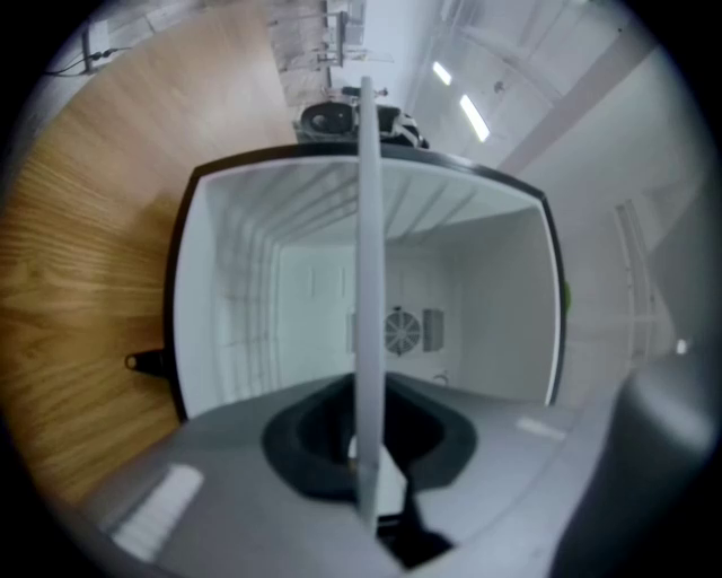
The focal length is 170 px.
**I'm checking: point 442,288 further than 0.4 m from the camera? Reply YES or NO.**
NO

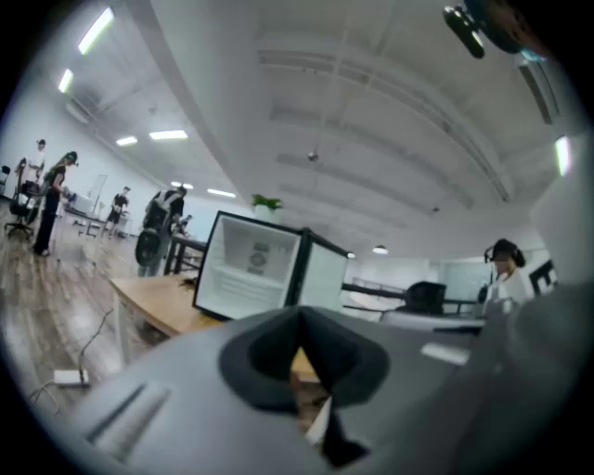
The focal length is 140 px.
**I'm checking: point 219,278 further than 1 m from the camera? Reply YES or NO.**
NO

